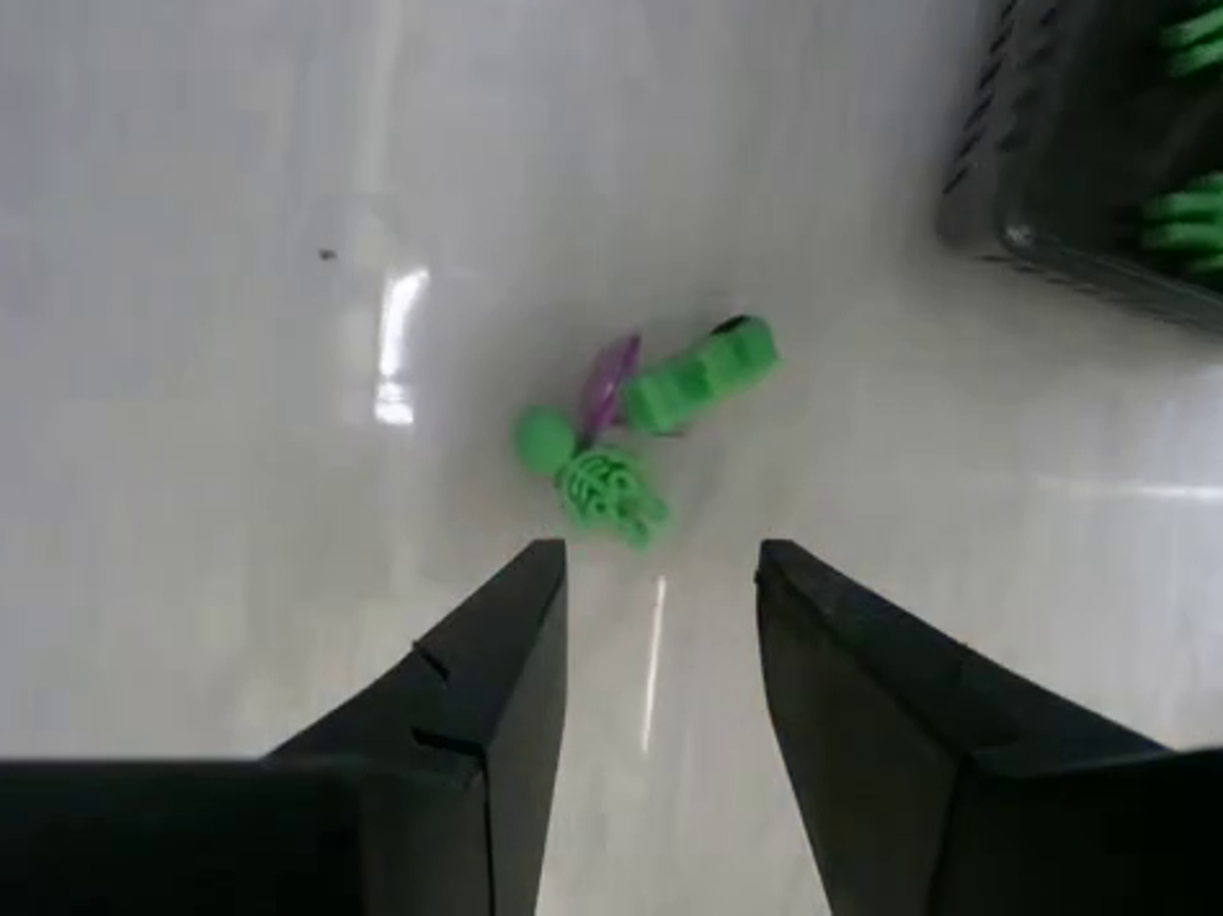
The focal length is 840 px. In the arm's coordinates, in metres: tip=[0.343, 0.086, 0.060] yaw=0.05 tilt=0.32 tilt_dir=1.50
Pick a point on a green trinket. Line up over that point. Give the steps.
Green trinket: pixel (646, 411)
Going straight down, the gripper lands at: (643, 528)
Gap right in the image ≈ -0.001 m
Gap up in the image ≈ 0.023 m
Image right, in the arm's axes = (cos(yaw), sin(yaw)) = (cos(0.05), sin(0.05)) = (0.999, 0.050)
Image up, in the arm's axes = (-sin(yaw), cos(yaw)) = (-0.050, 0.999)
Move = gap right · image right + gap up · image up = -0.001 · (0.999, 0.050) + 0.023 · (-0.050, 0.999) = (-0.002, 0.023) m
New position = tip + move = (0.343, 0.086) + (-0.002, 0.023) = (0.341, 0.109) m
Length of the move = √((-0.002)² + 0.023²) = 0.023 m
Lined up before the move (within 0.02 m)? 0.023 ≥ 0.02, so no
